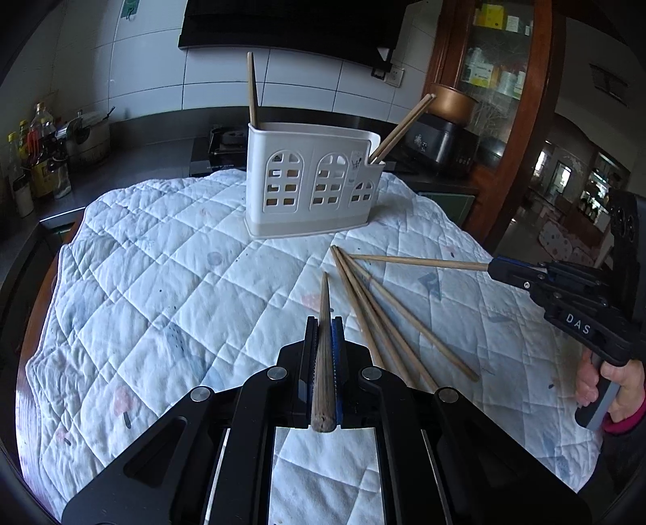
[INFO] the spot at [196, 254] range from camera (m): 0.280
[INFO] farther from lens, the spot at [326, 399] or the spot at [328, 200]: spot at [328, 200]
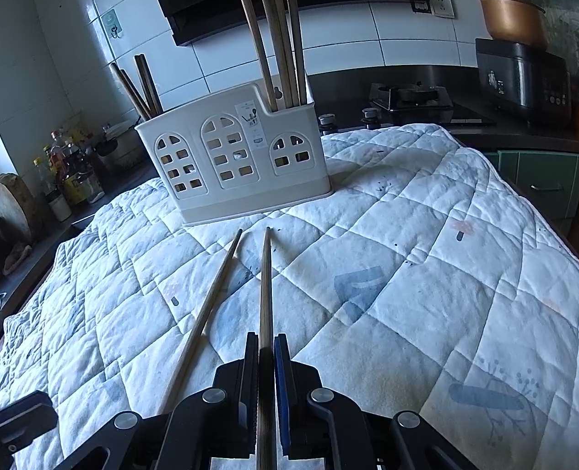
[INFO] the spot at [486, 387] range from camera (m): 0.111
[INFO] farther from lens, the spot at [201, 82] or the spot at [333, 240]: spot at [201, 82]
